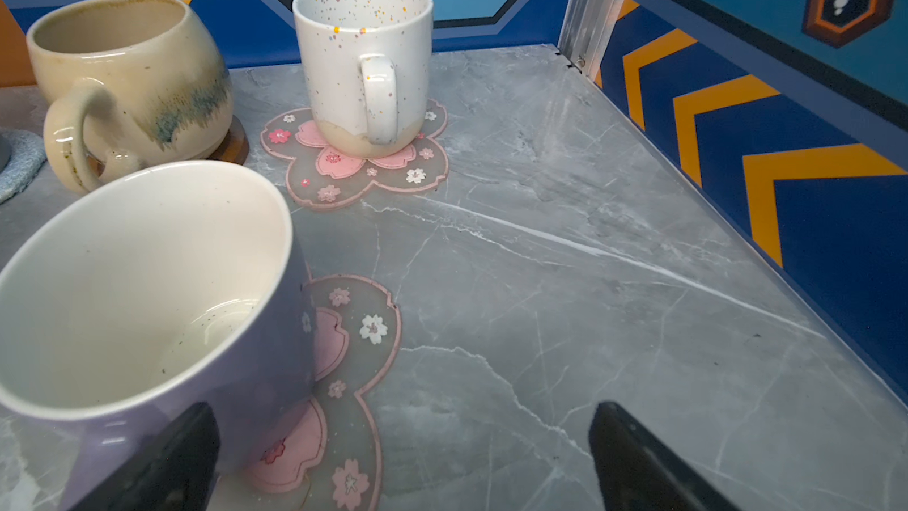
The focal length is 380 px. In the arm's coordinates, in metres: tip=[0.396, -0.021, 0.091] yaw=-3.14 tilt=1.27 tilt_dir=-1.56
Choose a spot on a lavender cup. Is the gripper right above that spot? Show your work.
Lavender cup: at (136, 297)
Going straight down, the gripper lands at: (406, 501)
Offset right in the picture ≈ -0.116 m
Offset up in the picture ≈ 0.057 m
Picture right, in the arm's axes = (cos(yaw), sin(yaw)) = (cos(-3.14), sin(-3.14)) = (-1.000, -0.002)
Picture up, in the arm's axes = (-sin(yaw), cos(yaw)) = (0.002, -1.000)
Move = offset right * picture right + offset up * picture up = -0.116 * (-1.000, -0.002) + 0.057 * (0.002, -1.000) = (0.116, -0.057) m
New position = tip + move = (0.396, -0.021) + (0.116, -0.057) = (0.512, -0.078) m
Length of the move = sqrt(0.116^2 + (-0.057)^2) = 0.129 m
Lined up (within 0.02 m)? 0.129 >= 0.02, so no
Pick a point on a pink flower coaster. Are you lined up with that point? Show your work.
Pink flower coaster: at (343, 181)
Going straight down, the gripper lands at: (406, 501)
Offset right in the picture ≈ -0.047 m
Offset up in the picture ≈ 0.174 m
Picture right, in the arm's axes = (cos(yaw), sin(yaw)) = (cos(-3.14), sin(-3.14)) = (-1.000, -0.002)
Picture up, in the arm's axes = (-sin(yaw), cos(yaw)) = (0.002, -1.000)
Move = offset right * picture right + offset up * picture up = -0.047 * (-1.000, -0.002) + 0.174 * (0.002, -1.000) = (0.047, -0.174) m
New position = tip + move = (0.396, -0.021) + (0.047, -0.174) = (0.443, -0.195) m
Length of the move = sqrt(0.047^2 + (-0.174)^2) = 0.180 m
Lined up (within 0.02 m)? 0.180 >= 0.02, so no
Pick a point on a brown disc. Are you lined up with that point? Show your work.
Brown disc: at (235, 147)
Going straight down, the gripper lands at: (406, 501)
Offset right in the picture ≈ -0.128 m
Offset up in the picture ≈ 0.197 m
Picture right, in the arm's axes = (cos(yaw), sin(yaw)) = (cos(-3.14), sin(-3.14)) = (-1.000, -0.002)
Picture up, in the arm's axes = (-sin(yaw), cos(yaw)) = (0.002, -1.000)
Move = offset right * picture right + offset up * picture up = -0.128 * (-1.000, -0.002) + 0.197 * (0.002, -1.000) = (0.128, -0.197) m
New position = tip + move = (0.396, -0.021) + (0.128, -0.197) = (0.524, -0.218) m
Length of the move = sqrt(0.128^2 + (-0.197)^2) = 0.235 m
Lined up (within 0.02 m)? 0.235 >= 0.02, so no
